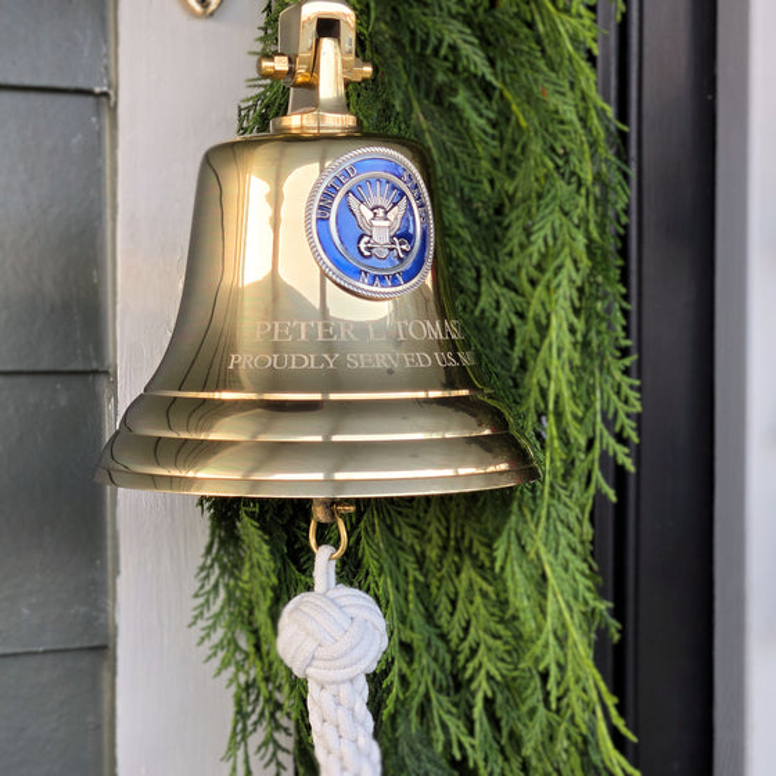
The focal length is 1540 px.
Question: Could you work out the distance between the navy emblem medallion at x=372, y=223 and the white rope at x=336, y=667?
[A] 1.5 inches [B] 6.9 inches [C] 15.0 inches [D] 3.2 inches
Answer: [B] 6.9 inches

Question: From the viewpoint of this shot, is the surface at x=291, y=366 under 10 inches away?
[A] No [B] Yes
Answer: [A] No

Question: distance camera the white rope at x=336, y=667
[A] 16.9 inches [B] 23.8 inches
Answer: [B] 23.8 inches

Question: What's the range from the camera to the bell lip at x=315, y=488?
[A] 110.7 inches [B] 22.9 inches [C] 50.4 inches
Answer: [B] 22.9 inches

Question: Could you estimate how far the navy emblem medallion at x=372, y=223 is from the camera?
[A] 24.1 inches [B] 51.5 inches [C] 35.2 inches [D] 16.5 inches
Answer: [A] 24.1 inches

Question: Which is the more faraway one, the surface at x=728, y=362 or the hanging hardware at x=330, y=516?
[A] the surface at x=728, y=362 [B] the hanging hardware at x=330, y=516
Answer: [A] the surface at x=728, y=362

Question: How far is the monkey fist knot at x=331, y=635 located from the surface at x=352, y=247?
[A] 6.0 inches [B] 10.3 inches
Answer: [A] 6.0 inches

